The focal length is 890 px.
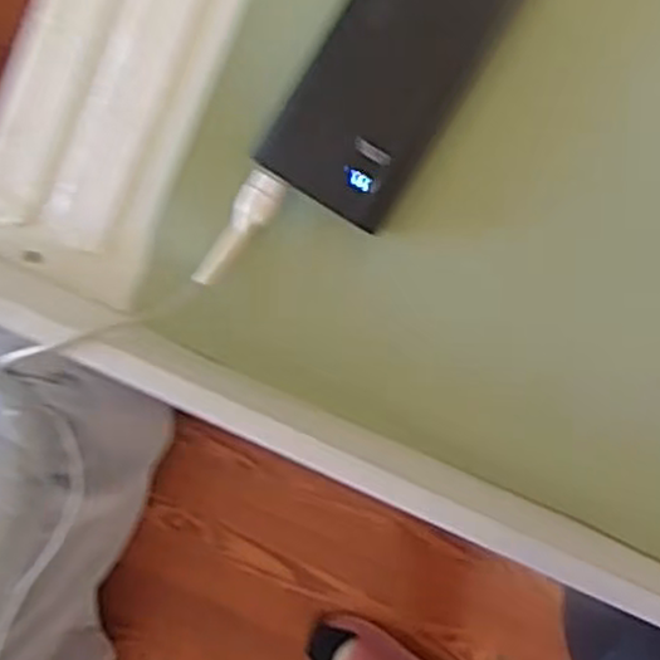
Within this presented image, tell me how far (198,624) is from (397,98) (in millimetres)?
1011

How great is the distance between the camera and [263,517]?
1.177m

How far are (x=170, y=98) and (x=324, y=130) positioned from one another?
0.280 feet

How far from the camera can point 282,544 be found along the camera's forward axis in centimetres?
118.1

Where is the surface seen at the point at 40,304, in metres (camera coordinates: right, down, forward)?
(-0.141, -0.013, 0.442)

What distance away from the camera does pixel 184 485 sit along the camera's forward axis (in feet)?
3.863

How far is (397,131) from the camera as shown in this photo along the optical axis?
0.379 metres

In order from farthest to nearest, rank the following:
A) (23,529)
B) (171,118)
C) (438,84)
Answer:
(23,529) > (171,118) > (438,84)

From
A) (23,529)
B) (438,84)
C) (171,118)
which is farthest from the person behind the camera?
(23,529)

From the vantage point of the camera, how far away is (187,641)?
124.1 cm

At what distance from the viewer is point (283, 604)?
1190 mm

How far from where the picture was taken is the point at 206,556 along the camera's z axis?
3.983 feet

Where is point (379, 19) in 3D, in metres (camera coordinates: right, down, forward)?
(0.021, -0.133, 0.371)

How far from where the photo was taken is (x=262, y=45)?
1.319 feet

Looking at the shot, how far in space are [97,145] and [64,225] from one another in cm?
4.1

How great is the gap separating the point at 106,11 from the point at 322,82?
0.382 feet

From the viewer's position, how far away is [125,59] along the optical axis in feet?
1.370

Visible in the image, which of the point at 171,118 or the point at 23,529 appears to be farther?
the point at 23,529

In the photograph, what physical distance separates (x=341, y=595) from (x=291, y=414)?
0.822 metres

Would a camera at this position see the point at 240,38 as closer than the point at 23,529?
Yes

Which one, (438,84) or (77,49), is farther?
(77,49)

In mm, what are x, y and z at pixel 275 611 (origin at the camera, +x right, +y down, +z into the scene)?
(-69, 366, 1191)

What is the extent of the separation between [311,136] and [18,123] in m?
0.150
